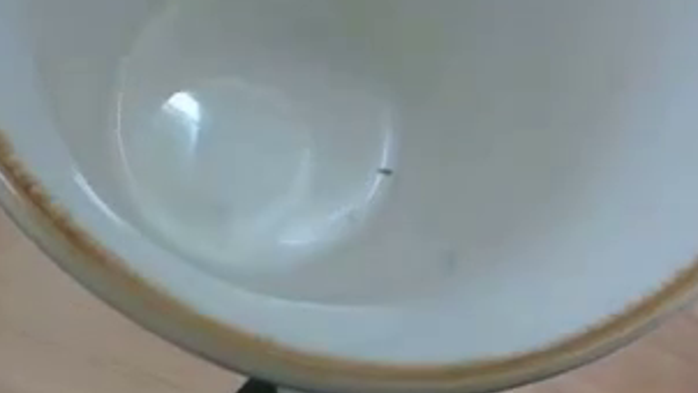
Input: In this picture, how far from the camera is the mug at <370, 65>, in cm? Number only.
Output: 11.8
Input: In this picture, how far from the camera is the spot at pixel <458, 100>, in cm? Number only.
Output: 11.5
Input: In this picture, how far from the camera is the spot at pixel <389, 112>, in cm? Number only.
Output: 11.8
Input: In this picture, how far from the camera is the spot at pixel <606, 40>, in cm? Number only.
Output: 10.4
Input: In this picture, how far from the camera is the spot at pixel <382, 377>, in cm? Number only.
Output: 6.4
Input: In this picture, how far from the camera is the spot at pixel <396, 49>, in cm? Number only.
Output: 11.7
